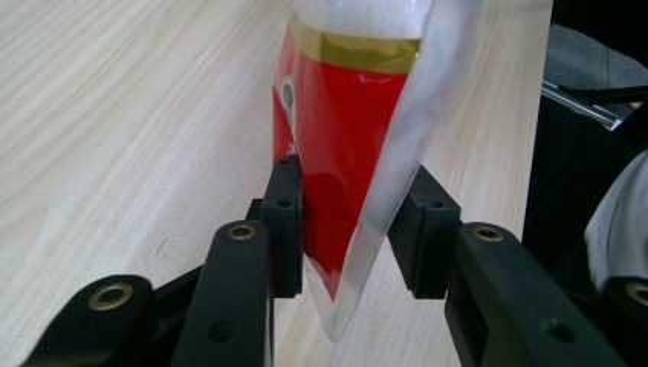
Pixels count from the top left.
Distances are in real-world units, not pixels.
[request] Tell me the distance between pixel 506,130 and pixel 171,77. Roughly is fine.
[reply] about 225 millimetres
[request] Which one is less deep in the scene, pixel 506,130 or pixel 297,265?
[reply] pixel 297,265
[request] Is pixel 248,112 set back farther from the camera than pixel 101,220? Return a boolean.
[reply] true
